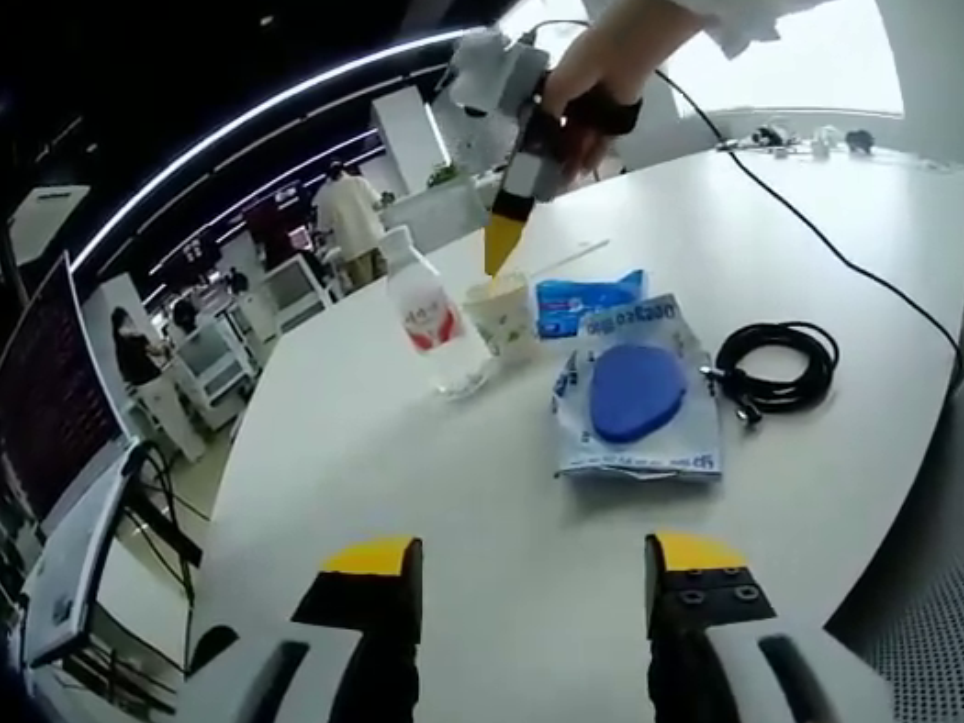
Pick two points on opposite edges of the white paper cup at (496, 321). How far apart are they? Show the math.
True span ~ 6.0 cm
Edges: (474, 326), (534, 315)
Span in the image = sqrt((534 - 474)**2 + (326 - 315)**2) = 61 px
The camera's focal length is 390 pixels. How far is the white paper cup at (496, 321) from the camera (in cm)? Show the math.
Depth = focal length * true span / span in the image = 390 * 6.0 / 61 = 38.4 cm
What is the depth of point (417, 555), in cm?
10.5
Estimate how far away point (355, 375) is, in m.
0.533
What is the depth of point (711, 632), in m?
0.061
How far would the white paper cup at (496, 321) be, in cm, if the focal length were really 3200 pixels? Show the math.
Depth = focal length * true span / span in the image = 3200 * 6.0 / 61 = 314.8 cm
